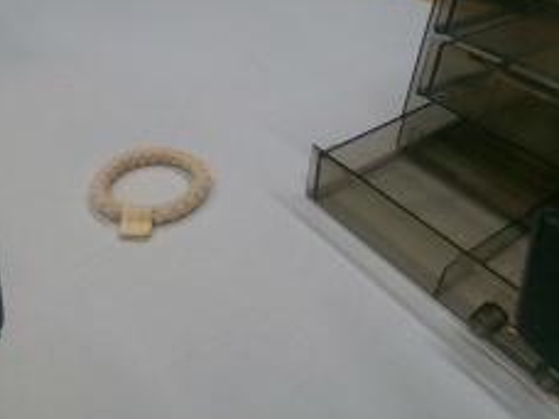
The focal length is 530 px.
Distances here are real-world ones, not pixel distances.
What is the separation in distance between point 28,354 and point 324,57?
0.295 meters

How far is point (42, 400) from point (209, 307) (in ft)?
0.227

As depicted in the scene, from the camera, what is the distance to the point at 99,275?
8.43 inches

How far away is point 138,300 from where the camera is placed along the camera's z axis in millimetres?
207

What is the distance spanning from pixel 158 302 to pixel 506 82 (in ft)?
0.575

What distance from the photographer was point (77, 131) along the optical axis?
292 millimetres

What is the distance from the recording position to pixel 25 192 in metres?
0.247

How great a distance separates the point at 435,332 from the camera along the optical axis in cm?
21.4

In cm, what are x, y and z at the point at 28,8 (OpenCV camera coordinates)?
(-21.6, -17.3, 42.6)

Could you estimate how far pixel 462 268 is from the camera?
0.679 feet

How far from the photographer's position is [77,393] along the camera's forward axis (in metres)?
0.174

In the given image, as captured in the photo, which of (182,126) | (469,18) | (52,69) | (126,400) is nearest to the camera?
(126,400)

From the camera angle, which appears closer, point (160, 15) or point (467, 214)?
point (467, 214)

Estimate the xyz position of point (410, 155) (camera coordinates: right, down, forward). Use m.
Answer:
(0.068, -0.029, 0.295)

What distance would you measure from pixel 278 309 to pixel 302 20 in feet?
1.000

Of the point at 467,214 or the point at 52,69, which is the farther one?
the point at 52,69

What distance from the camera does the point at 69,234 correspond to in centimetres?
23.0

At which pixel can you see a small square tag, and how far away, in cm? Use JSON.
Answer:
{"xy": [133, 221], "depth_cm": 23.6}
